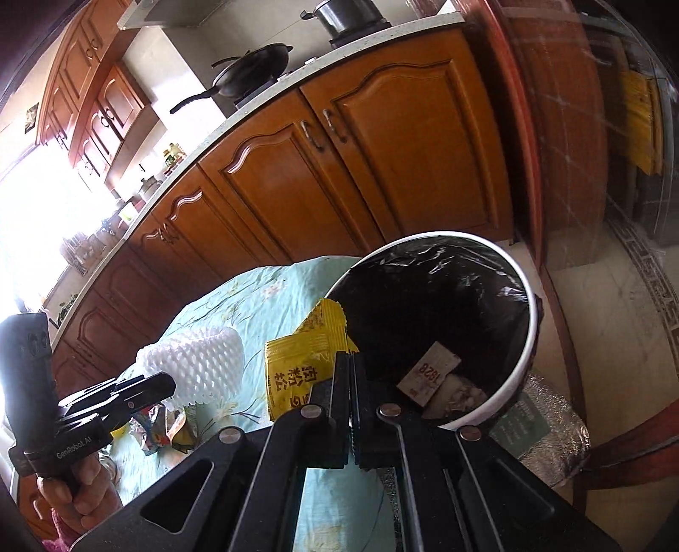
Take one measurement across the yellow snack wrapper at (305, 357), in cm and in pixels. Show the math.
True span ~ 5.5 cm
Edge pixels: (266, 389), (346, 325)
Apparent span = sqrt((346 - 266)**2 + (389 - 325)**2) = 102 px
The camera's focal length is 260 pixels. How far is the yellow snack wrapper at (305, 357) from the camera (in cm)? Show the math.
Depth = focal length * true span / apparent span = 260 * 5.5 / 102 = 14.0 cm
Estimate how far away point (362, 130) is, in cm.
61.1
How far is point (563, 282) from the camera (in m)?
0.49
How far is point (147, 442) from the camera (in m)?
0.25
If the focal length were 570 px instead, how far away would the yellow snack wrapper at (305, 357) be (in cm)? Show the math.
Depth = focal length * true span / apparent span = 570 * 5.5 / 102 = 30.7 cm
